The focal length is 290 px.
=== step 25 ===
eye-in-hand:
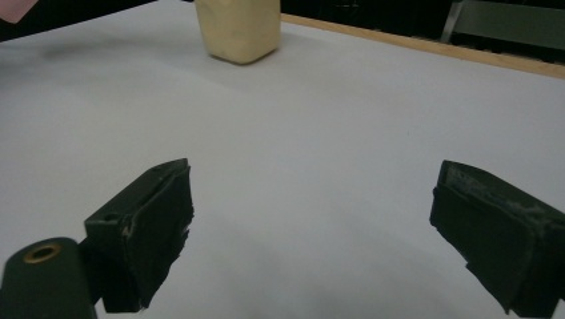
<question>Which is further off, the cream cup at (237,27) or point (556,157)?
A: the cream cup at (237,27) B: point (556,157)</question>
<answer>A</answer>
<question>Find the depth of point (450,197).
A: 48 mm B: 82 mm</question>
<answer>B</answer>
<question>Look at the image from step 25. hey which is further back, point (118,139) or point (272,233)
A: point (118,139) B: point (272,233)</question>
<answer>A</answer>
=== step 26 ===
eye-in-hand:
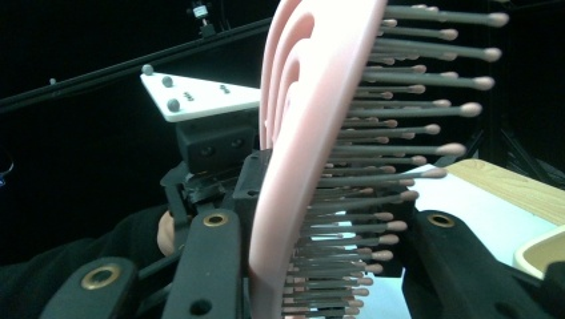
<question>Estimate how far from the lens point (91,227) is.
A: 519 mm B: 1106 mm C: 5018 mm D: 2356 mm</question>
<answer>B</answer>
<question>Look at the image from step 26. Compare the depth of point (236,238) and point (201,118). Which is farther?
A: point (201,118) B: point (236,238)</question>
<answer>A</answer>
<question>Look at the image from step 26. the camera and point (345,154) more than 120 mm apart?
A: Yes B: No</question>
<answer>B</answer>
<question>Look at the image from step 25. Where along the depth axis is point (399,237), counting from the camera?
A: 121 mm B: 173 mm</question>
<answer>B</answer>
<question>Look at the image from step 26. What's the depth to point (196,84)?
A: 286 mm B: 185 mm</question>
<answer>B</answer>
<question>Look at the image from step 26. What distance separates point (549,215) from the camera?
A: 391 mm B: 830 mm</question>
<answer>A</answer>
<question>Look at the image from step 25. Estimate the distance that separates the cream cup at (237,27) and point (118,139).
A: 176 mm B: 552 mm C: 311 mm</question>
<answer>A</answer>
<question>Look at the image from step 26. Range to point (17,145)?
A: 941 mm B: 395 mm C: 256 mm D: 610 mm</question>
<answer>A</answer>
